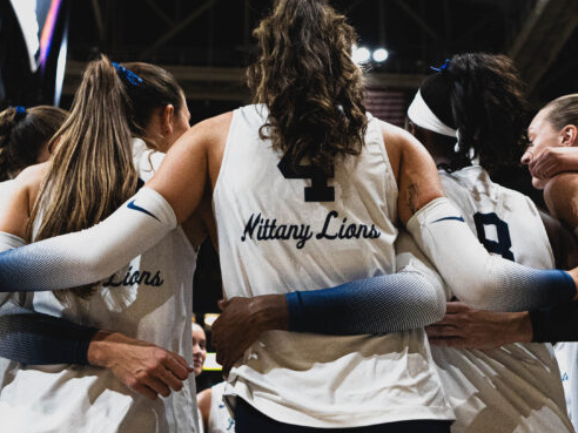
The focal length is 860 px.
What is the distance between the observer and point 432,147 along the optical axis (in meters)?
2.13

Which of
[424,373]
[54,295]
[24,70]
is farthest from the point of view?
[24,70]

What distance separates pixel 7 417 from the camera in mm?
1636

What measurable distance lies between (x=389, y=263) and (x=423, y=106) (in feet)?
2.20

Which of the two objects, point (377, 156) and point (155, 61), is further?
point (155, 61)

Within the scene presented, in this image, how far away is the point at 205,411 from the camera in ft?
13.7

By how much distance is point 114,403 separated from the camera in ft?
5.39

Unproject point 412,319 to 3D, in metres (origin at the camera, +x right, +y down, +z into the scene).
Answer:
(0.21, 0.18, 1.47)

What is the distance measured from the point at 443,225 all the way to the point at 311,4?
0.52 meters

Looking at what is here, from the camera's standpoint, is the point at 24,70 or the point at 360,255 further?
the point at 24,70

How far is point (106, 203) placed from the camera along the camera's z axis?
1.80m

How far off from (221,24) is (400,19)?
2.78 meters

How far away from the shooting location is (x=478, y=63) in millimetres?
2058

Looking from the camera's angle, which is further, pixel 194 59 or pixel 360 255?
pixel 194 59

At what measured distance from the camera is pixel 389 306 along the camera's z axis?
1455mm

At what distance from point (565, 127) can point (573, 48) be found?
11921 mm

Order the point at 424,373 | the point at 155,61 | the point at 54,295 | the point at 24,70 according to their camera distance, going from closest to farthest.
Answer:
the point at 424,373 → the point at 54,295 → the point at 24,70 → the point at 155,61

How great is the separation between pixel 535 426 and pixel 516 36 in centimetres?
953

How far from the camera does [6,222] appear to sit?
73.0 inches

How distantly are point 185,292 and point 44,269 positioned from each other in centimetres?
34

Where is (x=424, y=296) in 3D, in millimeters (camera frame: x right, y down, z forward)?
(235, 138, 1482)

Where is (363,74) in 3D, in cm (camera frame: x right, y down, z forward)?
(15, -29, 176)

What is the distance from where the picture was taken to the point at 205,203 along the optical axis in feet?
5.68
